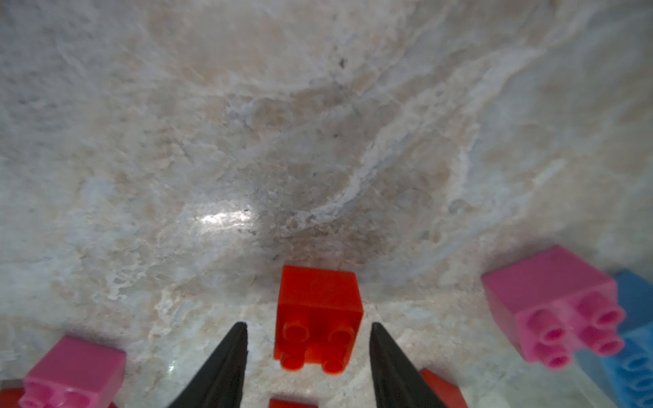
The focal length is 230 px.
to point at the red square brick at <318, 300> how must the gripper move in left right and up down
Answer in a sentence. To aim the arm at the red square brick at <318, 300>, jog it 0.1 centimeters to the right and 2.1 centimeters up.
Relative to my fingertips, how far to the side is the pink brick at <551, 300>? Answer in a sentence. Taken left-right from the claw, the pink brick at <551, 300> is located 8.4 centimeters to the right.
